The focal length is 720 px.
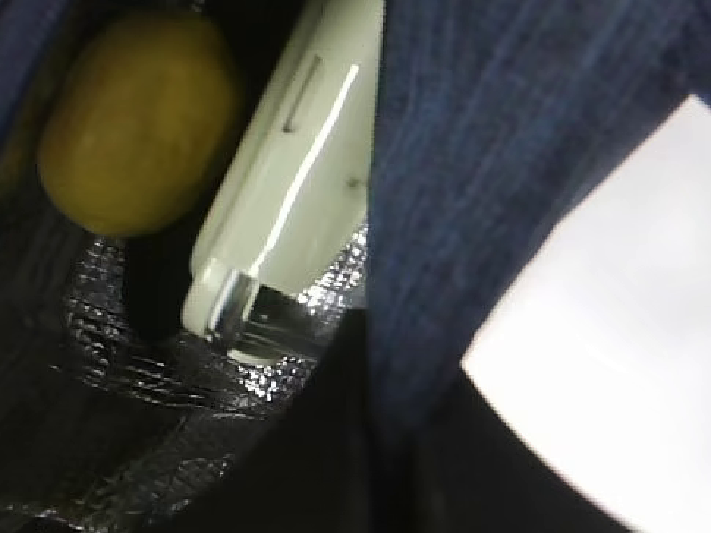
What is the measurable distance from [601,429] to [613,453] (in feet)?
0.038

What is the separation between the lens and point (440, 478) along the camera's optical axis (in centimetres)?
7.4

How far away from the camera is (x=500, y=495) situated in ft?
0.232

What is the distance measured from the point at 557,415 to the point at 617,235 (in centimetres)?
7.8

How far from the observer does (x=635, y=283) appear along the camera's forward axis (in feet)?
0.918

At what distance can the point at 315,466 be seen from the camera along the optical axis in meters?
0.077

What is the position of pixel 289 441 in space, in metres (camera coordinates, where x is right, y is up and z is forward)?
(-0.007, -0.019, 0.082)

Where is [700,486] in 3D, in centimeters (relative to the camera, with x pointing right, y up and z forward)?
(14.2, -9.0, 30.0)

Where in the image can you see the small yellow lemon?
[140,139]

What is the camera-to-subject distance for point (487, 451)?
0.079 meters

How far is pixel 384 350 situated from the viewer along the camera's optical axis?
10.0 cm

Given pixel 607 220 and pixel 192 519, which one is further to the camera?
pixel 607 220

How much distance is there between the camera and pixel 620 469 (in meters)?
0.300

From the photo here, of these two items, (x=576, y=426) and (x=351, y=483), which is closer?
(x=351, y=483)

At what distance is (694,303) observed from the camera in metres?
0.281

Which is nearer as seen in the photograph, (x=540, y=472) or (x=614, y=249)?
(x=540, y=472)
